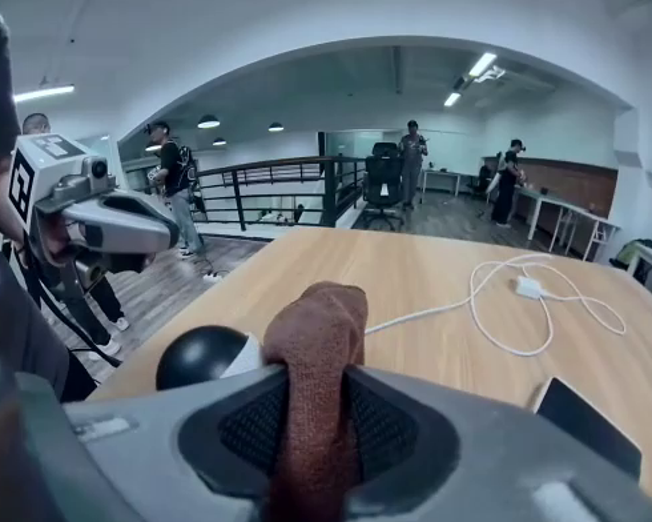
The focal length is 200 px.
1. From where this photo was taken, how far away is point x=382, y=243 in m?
0.5
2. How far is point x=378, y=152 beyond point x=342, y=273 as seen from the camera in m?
2.0
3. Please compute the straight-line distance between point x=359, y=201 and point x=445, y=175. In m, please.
3.4
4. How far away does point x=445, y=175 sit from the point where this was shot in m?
5.2
